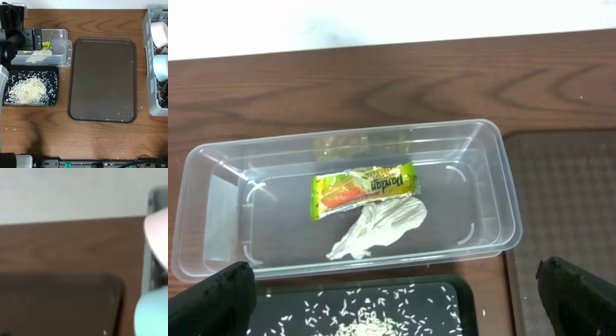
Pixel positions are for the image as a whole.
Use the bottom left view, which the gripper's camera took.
d(pixel column 68, row 217, pixel column 52, row 297) (m):
0.23
pixel column 52, row 297 distance from viewpoint (m):
0.51
pixel column 38, row 185 observed depth (m):
0.66
camera range to pixel column 1, row 290 (m):
0.55
point-to-point distance pixel column 38, row 185–pixel column 45, row 171 (m):
0.04
